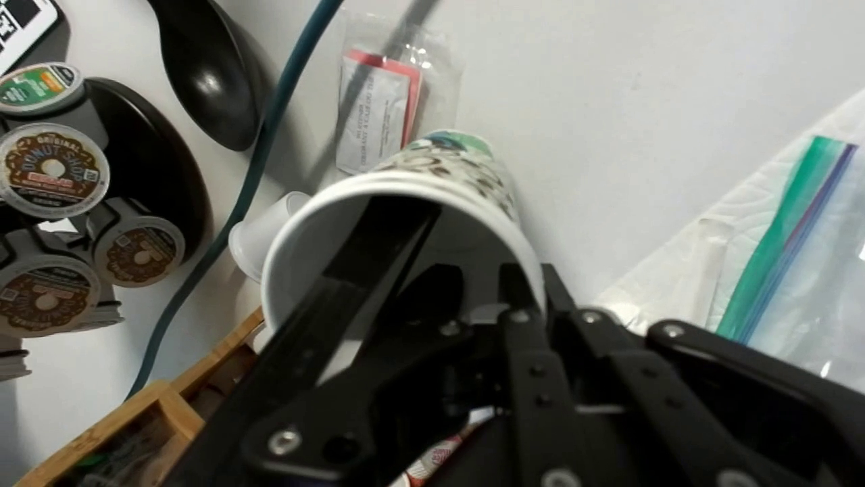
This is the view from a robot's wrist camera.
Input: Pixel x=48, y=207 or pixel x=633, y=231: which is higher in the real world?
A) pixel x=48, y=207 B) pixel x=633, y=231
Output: A) pixel x=48, y=207
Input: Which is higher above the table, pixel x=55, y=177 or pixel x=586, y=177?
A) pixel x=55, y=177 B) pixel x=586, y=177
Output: A) pixel x=55, y=177
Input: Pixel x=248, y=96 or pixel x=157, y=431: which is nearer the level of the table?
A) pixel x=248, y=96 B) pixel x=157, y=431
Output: A) pixel x=248, y=96
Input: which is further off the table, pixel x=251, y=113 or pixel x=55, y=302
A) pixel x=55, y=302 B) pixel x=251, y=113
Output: A) pixel x=55, y=302
